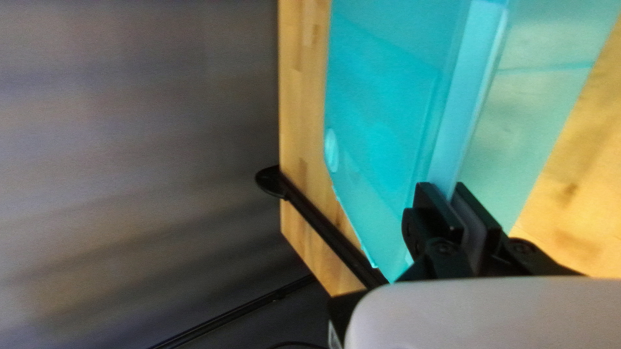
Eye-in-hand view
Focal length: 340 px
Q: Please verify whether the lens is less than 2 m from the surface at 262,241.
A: yes
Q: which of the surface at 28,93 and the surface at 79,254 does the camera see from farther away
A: the surface at 79,254
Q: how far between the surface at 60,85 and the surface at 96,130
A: 0.085 m
